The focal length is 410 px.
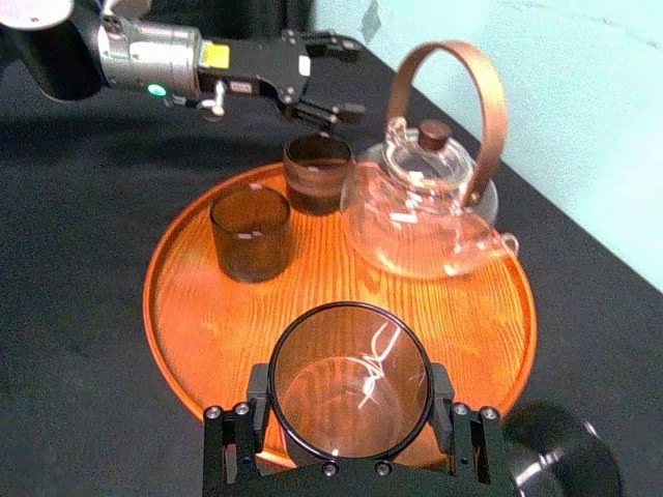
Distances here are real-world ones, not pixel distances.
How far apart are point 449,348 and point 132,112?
51.5 centimetres

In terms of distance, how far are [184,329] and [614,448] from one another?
1.065 ft

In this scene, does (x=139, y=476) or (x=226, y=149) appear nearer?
(x=139, y=476)

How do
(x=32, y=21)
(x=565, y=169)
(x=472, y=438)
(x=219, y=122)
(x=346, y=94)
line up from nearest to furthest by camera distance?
(x=472, y=438) < (x=32, y=21) < (x=565, y=169) < (x=219, y=122) < (x=346, y=94)

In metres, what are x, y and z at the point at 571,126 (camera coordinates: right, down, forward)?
(0.261, -0.141, 0.445)

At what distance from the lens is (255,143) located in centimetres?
52.6

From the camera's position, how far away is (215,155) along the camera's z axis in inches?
19.68

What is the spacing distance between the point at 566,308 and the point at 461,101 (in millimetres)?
353

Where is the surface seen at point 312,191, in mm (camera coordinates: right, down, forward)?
(-21, -63, 401)

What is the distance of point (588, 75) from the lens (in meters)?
0.415

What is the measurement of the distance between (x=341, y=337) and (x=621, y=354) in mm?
278

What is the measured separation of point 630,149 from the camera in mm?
393

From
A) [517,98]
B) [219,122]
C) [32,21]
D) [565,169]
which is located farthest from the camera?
[219,122]

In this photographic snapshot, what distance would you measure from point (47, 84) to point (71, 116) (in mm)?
229

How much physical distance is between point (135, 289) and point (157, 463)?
0.151 metres

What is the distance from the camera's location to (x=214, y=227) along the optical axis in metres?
0.324

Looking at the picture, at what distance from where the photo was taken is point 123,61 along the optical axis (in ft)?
1.101

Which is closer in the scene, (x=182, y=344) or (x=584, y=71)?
(x=182, y=344)

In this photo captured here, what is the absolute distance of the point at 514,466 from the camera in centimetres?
26.9

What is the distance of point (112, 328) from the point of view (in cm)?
32.1

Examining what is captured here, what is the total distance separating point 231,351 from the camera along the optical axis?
311mm

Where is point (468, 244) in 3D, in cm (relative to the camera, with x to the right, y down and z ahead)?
(11.0, -0.8, 33.2)
